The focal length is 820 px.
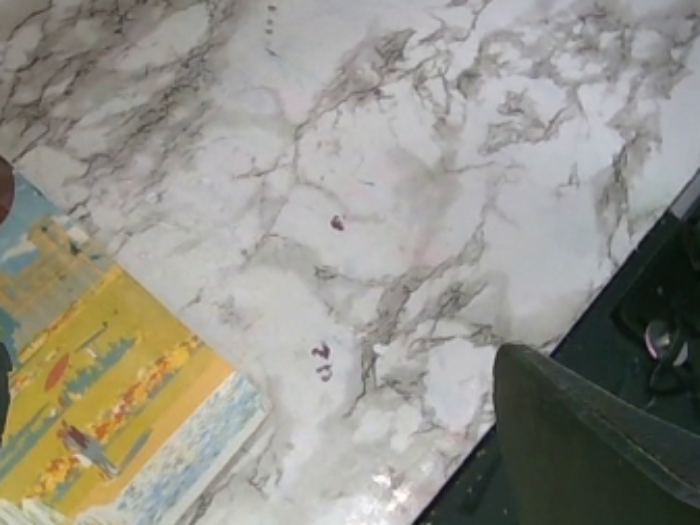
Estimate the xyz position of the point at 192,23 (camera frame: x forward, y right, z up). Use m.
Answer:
(0.492, -0.097, 0.146)

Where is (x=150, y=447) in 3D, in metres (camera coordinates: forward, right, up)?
(0.353, -0.088, -0.081)

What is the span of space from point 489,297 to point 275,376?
0.14 meters

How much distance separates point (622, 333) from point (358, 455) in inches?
7.74

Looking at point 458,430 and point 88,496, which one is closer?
point 88,496

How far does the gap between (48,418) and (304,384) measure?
132 mm

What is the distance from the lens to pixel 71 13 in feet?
1.52

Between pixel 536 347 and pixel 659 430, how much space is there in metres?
0.39

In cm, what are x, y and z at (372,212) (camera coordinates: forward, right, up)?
(48.3, 1.3, 2.9)

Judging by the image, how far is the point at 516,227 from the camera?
0.52m

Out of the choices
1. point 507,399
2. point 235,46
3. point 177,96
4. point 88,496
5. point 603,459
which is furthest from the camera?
point 235,46

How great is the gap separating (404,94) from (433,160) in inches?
1.98

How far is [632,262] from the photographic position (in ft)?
1.78

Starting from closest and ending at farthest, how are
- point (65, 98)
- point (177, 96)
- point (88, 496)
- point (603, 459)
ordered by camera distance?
1. point (603, 459)
2. point (88, 496)
3. point (65, 98)
4. point (177, 96)

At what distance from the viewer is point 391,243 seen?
1.569 feet

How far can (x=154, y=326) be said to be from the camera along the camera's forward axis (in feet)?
1.23

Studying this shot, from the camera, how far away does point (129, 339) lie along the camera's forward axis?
14.47 inches

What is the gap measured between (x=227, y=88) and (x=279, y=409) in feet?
0.64

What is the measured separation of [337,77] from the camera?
0.52 meters

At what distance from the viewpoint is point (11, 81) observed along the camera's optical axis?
0.43m

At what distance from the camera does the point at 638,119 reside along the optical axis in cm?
60.5

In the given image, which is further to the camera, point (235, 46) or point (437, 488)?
point (235, 46)

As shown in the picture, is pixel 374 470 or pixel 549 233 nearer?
pixel 374 470
